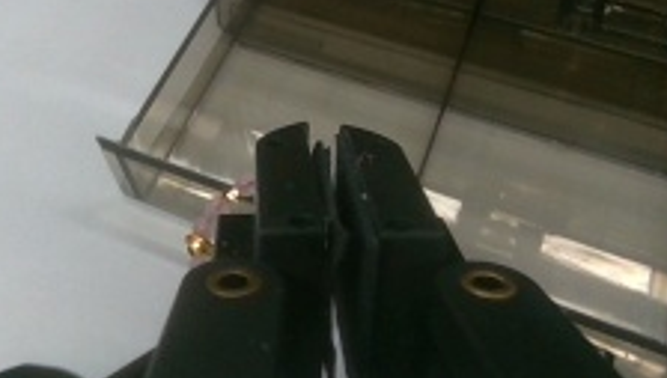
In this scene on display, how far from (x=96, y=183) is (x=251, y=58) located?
0.217ft

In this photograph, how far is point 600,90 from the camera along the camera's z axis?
21.0cm

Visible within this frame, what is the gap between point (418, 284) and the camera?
0.079 m

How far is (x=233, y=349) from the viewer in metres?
0.062

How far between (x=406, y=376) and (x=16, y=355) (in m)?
0.122

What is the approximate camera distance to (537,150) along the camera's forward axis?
0.203m

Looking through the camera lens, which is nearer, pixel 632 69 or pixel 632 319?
pixel 632 319

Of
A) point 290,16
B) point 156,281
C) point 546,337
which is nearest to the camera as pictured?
point 546,337

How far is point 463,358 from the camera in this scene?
6.8 cm

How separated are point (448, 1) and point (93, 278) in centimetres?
12.3

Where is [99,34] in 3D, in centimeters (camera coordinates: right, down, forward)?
(-8.3, -5.5, 21.8)

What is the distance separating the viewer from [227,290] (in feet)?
0.237

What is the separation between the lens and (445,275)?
7.6 cm

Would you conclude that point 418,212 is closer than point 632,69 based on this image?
Yes

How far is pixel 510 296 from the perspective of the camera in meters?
0.073

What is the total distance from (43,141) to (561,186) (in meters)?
0.157

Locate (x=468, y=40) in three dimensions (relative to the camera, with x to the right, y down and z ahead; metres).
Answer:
(0.044, -0.050, 0.220)

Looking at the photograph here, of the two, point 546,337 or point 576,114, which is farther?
point 576,114

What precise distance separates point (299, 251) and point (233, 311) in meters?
0.014

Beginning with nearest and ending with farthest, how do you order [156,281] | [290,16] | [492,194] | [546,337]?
[546,337], [156,281], [492,194], [290,16]

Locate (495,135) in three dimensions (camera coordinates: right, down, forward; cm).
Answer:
(4.9, -1.7, 20.5)

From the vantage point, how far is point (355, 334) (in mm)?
83
